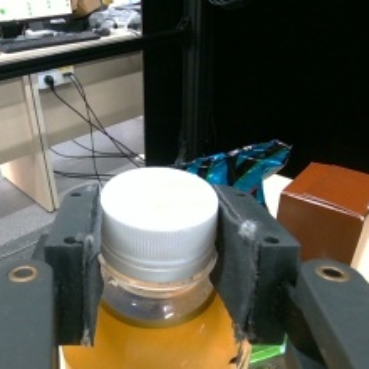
How far is the bottle @ (151,358) from where the picture was taken? Answer in a sentence.
Answer:
It's 9 cm away.
Does pixel (217,329) or pixel (347,230) sit farther from the camera? Answer in a sentence.
Answer:
Pixel (347,230) is further away.
camera to pixel (234,104) distance pls
Tell me briefly.
Answer:
Approximately 140 cm.
I need to know: is pixel (186,71) over 200 cm from the camera? Yes or no?
Answer:
no
camera to pixel (113,21) distance pls
Answer in a sentence.
Answer:
It's roughly 176 cm from the lens.
So how far away from us is pixel (168,155) in this picture? Tell me briefly.
Answer:
157 cm from the camera.
Depth to pixel (44,141), please. Tell me briefly.
Answer:
153 cm.
Any idea how far pixel (186,71) is from the bottle @ (151,358)? Answer in a sentence.
Answer:
I'd say 138 cm.
